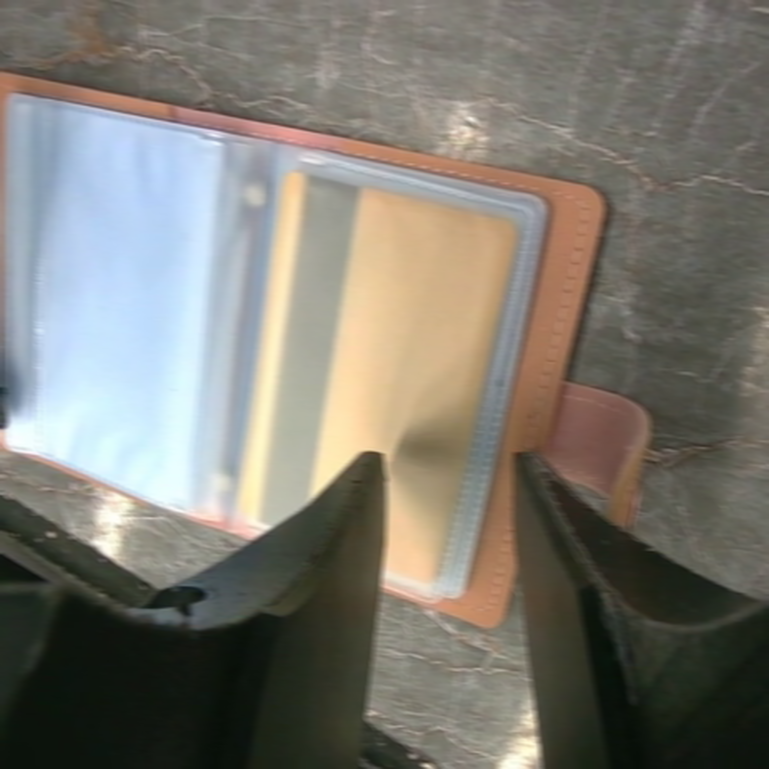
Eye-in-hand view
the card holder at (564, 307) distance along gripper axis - 23 mm
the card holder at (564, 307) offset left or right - 24 mm right
